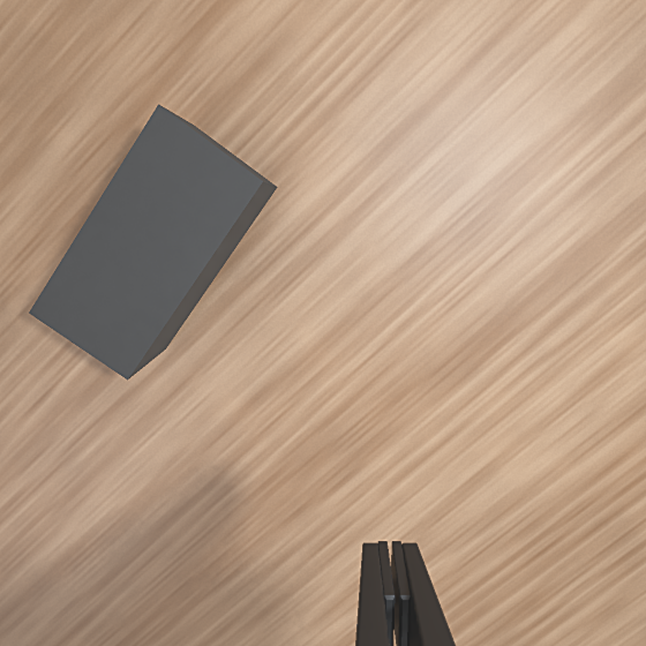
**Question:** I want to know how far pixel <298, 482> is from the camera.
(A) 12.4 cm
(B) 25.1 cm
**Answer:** B

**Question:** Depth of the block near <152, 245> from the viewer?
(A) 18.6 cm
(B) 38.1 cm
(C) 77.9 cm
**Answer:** A

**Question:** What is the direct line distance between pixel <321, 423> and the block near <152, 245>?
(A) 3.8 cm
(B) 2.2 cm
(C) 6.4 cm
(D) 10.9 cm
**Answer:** D

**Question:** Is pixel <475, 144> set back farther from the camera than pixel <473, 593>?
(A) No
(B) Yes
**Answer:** A

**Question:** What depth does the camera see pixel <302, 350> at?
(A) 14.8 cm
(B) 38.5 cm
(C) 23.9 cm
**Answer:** C

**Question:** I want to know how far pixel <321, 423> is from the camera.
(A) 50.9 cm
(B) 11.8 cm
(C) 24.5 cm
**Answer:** C

